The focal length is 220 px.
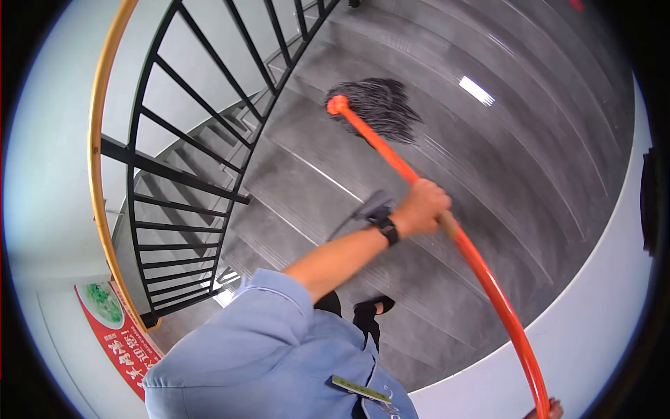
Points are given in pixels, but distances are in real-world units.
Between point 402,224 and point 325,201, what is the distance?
735 mm

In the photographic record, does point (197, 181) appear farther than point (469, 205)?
No

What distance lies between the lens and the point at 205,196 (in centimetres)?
186.1

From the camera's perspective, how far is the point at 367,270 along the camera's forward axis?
982 mm

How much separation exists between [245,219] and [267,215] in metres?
0.140

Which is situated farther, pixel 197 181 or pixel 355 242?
pixel 197 181

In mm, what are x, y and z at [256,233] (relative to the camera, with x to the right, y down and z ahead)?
(-443, 182, 1206)

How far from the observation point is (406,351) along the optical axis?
1.060 metres

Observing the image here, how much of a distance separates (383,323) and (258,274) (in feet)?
3.514

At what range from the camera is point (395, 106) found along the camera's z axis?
2.474 ft

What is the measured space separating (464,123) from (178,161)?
113.37 inches

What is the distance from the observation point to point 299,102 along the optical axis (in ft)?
3.097

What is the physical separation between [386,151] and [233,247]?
120.4cm

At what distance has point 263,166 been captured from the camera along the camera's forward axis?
109.9 cm

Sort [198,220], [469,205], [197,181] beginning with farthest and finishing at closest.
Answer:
[198,220] → [469,205] → [197,181]

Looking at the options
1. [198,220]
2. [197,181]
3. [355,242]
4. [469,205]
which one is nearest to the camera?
[355,242]

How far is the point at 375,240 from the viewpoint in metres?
0.322

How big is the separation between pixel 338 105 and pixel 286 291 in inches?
26.62

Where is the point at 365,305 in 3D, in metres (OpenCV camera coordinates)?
(0.177, 0.547, 1.037)

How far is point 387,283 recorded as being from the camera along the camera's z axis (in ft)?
3.174

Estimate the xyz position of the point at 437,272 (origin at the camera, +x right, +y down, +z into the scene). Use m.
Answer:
(0.530, 0.351, 0.942)

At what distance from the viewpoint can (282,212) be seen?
104.0cm
